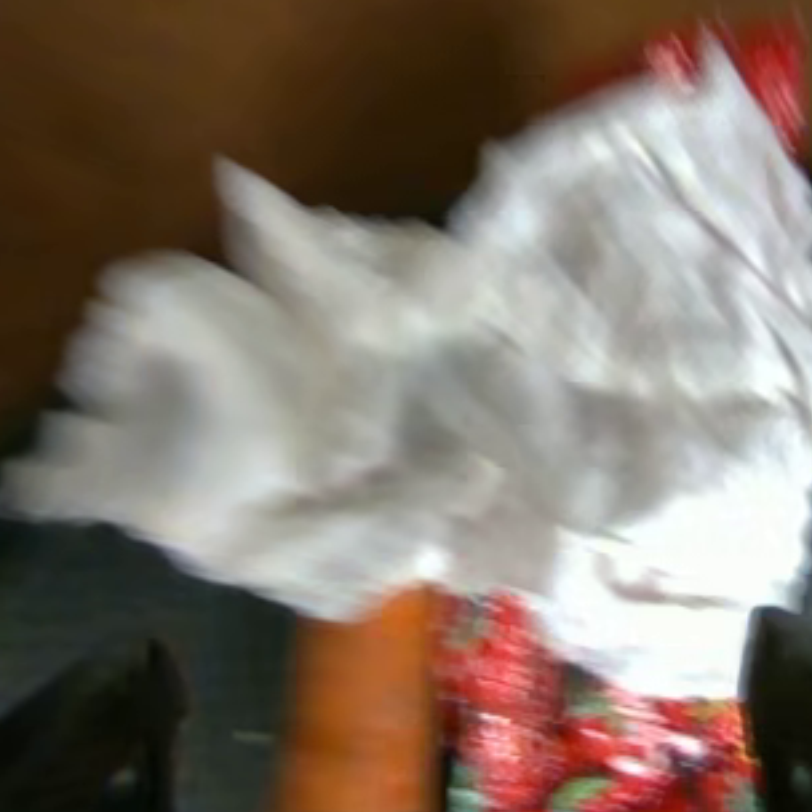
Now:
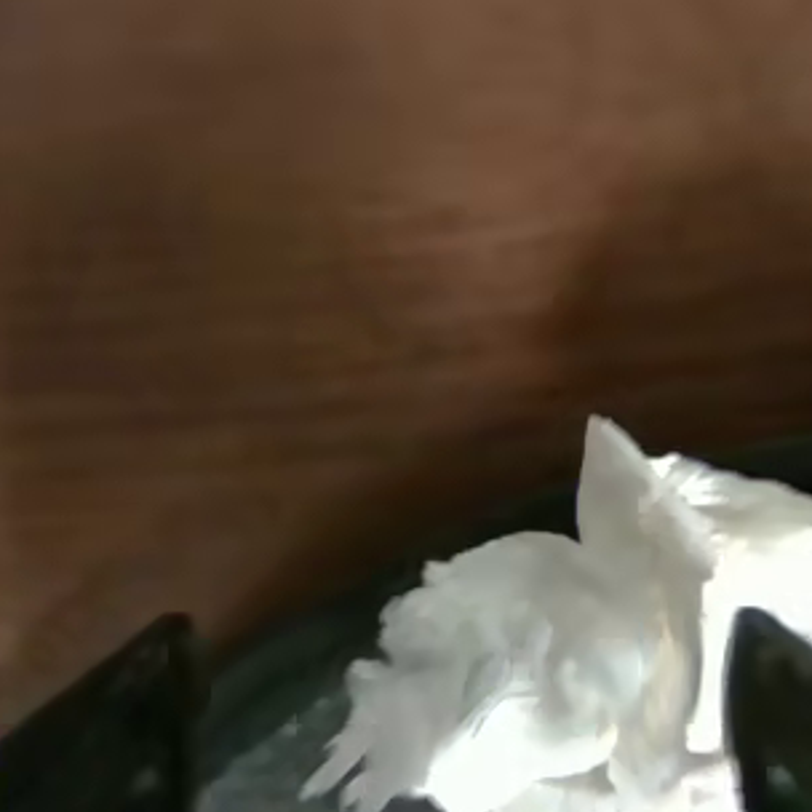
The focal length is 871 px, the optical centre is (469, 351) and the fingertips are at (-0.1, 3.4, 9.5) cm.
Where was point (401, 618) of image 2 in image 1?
[83, 362]
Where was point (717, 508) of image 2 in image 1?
[369, 254]
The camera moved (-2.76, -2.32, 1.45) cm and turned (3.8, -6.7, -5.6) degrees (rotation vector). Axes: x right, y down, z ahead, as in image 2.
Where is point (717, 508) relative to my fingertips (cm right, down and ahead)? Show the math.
In image 1: (369, 254)
Lens distortion: small
Corrected for the turn = (369, 254) rotated by (-3.8, 6.7, 5.6) degrees = (478, 308)
Shift in x = 478 - 717 = -239 px
Pixels from centre = 478 - 469 = 9 px
Depth = (focal length * move right - pixels from centre * move ahead) / shift = (871 * (-2.76) - 9 * 1.45) / (-239) = (-2403.96 - 13.05) / (-239) = -2417.01 / (-239) = 10.1 cm
Right of the camera = (x - centre x) * depth / focal length = (717 - 469) * 10.1 / 871 = 2.9 cm
Down from the camera = (y - centre y) * depth / focal length = (508 - 351) * 10.1 / 871 = 1.8 cm
From the fingertips = (right, down, depth) - fingertips = (2.9, 1.8, 10.1) - (-0.1, 3.4, 9.5) = (3.0, -1.6, 0.6) cm
Between the fingers? maybe
